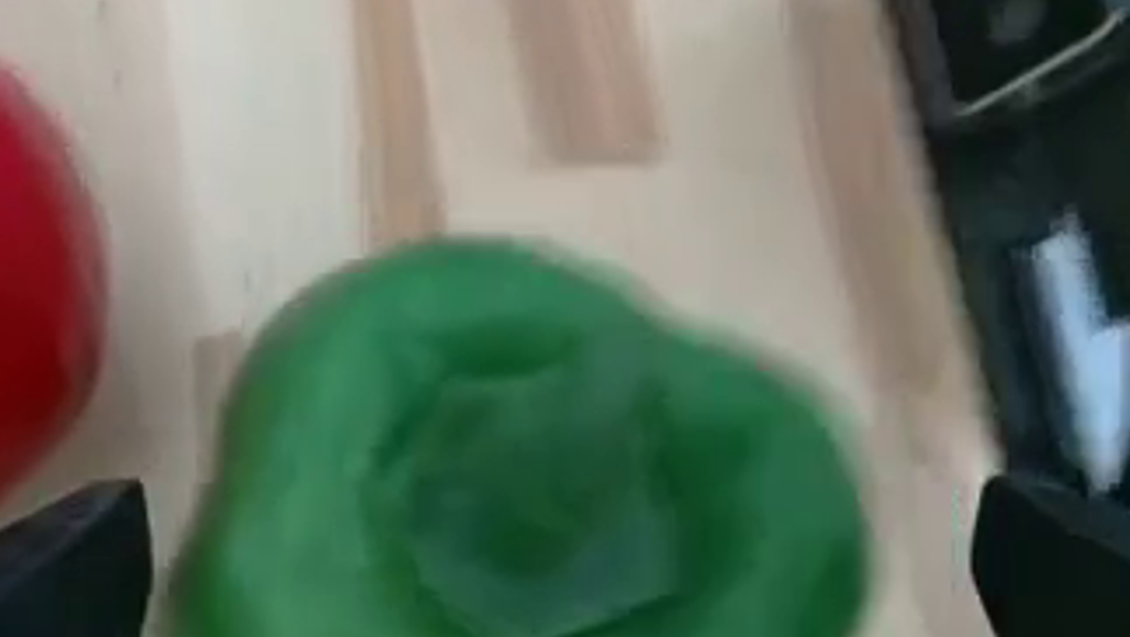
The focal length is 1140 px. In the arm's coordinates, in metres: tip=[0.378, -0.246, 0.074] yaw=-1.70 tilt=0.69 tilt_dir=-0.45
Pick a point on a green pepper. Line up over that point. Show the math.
Green pepper: at (519, 572)
Where the gripper would land: (519, 556)
Error right in the picture ≈ 0.000 m
Error up in the picture ≈ -0.002 m
Picture right, in the arm's axes = (cos(yaw), sin(yaw)) = (cos(-1.70), sin(-1.70)) = (-0.129, -0.992)
Picture up, in the arm's axes = (-sin(yaw), cos(yaw)) = (0.992, -0.129)
Move = error right × picture right + error up × picture up = 0.000 × (-0.129, -0.992) + (-0.002) × (0.992, -0.129) = (-0.002, 0.000) m
New position = tip + move = (0.378, -0.246) + (-0.002, 0.000) = (0.376, -0.246) m
Distance to move = √((-0.002)² + 0.000²) = 0.002 m
Lined up already (within 0.02 m)? 0.002 < 0.02, so yes
